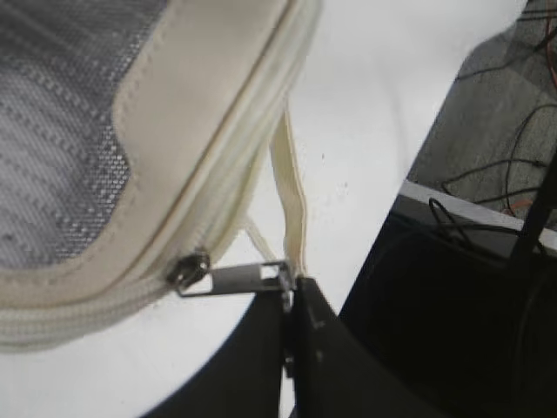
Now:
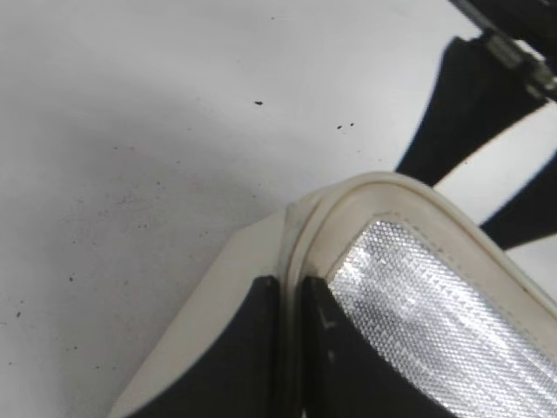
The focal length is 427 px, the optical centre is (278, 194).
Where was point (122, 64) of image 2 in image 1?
out of view
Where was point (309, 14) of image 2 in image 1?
out of view
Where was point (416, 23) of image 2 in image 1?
out of view
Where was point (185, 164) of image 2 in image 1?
out of view
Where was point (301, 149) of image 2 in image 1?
out of view
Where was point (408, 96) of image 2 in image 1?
out of view
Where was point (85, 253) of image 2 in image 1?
out of view
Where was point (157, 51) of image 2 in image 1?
out of view
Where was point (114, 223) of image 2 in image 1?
out of view
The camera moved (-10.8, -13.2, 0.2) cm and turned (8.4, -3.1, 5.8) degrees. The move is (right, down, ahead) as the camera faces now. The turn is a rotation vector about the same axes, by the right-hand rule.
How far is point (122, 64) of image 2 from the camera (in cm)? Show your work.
Same point in image 1: out of view, so can't triangulate
Depth ≈ 27.4 cm
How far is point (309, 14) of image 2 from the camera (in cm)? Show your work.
Same point in image 1: out of view, so can't triangulate
Depth ≈ 30.4 cm
